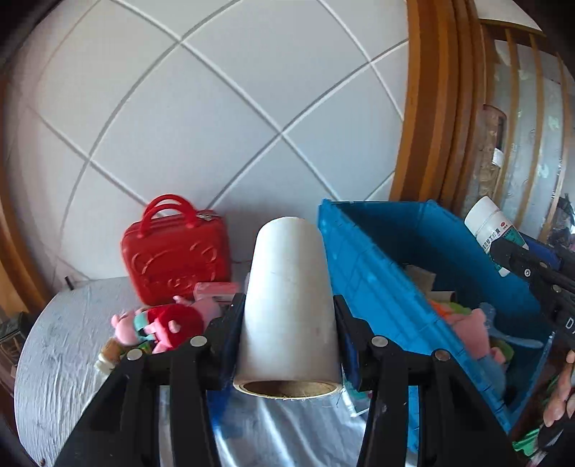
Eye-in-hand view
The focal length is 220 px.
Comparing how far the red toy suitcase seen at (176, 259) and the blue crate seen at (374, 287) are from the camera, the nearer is the blue crate.
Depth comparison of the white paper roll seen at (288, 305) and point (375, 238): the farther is point (375, 238).
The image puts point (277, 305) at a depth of 8.7cm.
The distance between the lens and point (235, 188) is 63.5cm.
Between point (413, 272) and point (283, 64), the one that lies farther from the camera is point (413, 272).
